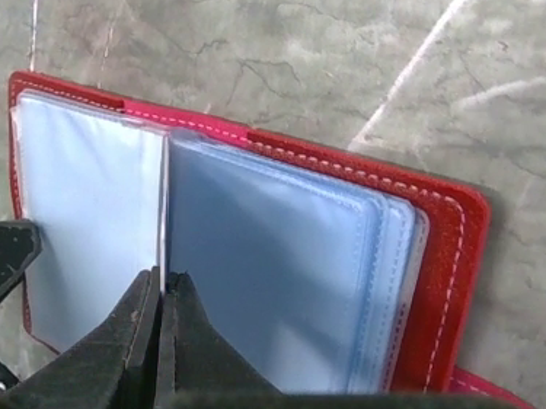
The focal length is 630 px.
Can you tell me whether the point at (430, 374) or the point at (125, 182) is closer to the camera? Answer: The point at (430, 374) is closer.
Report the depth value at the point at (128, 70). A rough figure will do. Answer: Approximately 7 inches.
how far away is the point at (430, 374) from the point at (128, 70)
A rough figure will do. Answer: I'd say 4 inches.
